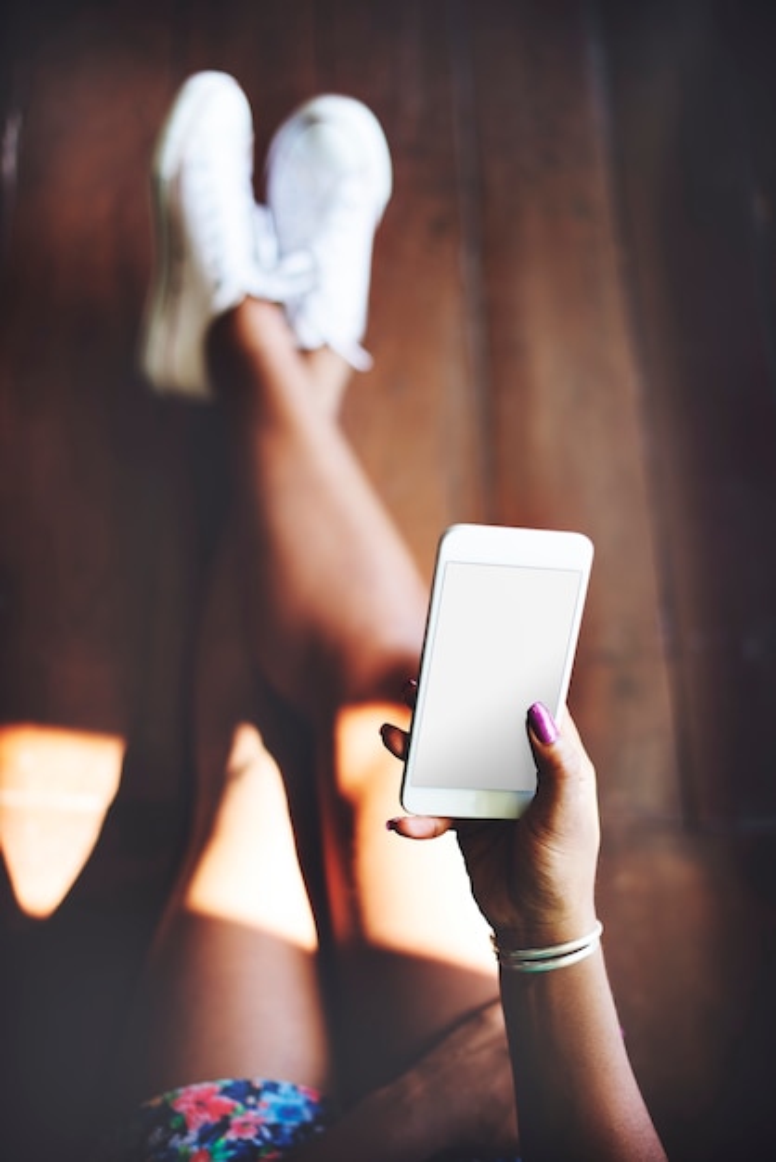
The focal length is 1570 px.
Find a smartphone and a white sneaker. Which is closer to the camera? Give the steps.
Smartphone: pixel (491, 667), depth ≈ 76.0 cm
White sneaker: pixel (205, 232), depth ≈ 98.2 cm
Compare the depths: 76.0 < 98.2
Answer: smartphone
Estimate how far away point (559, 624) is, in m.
0.765
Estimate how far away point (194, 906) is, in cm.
82.9
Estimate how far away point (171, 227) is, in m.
0.987
